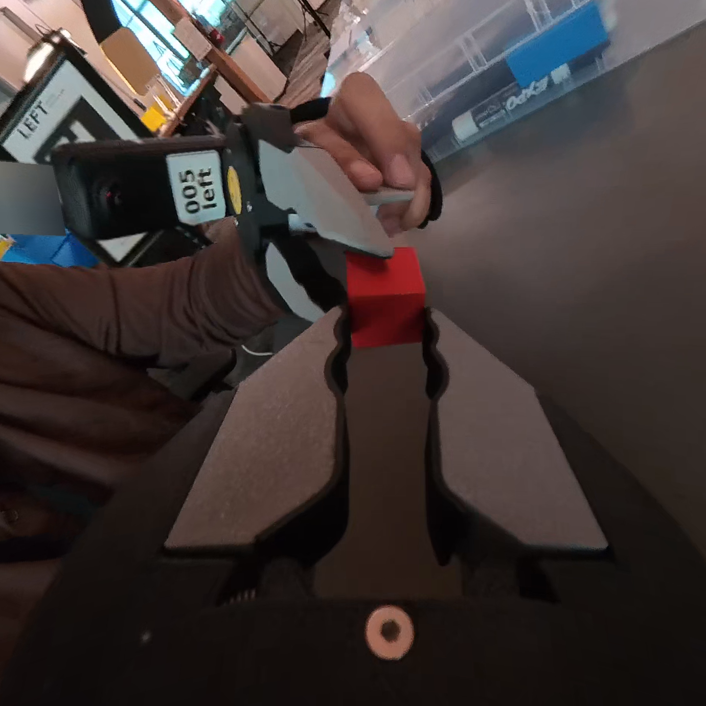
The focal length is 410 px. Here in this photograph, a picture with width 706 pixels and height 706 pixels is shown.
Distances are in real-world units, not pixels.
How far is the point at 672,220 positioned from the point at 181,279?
17.15 inches

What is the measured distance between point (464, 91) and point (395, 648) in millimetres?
360

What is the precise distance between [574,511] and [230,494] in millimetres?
58

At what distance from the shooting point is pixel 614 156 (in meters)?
0.23

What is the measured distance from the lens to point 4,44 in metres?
4.16

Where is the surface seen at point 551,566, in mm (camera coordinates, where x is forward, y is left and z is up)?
(59, -30, -32)

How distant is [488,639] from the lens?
4.8 centimetres

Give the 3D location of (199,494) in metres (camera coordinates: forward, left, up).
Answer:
(0.074, 0.026, -0.024)

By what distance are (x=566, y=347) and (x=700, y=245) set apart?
2.88 inches

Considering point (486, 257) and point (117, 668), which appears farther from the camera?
point (486, 257)

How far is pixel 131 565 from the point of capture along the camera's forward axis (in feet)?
0.21

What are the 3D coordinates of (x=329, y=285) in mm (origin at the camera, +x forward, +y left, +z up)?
(187, 9, 31)

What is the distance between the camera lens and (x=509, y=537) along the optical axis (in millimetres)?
63

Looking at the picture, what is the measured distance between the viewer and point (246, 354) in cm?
81.6

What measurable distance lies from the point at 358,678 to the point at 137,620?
0.101 feet

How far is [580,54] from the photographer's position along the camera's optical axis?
26.9 cm

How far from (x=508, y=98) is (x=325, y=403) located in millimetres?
326

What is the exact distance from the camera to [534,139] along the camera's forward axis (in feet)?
0.96

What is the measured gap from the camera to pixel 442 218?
322 millimetres

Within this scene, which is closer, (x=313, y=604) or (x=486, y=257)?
(x=313, y=604)
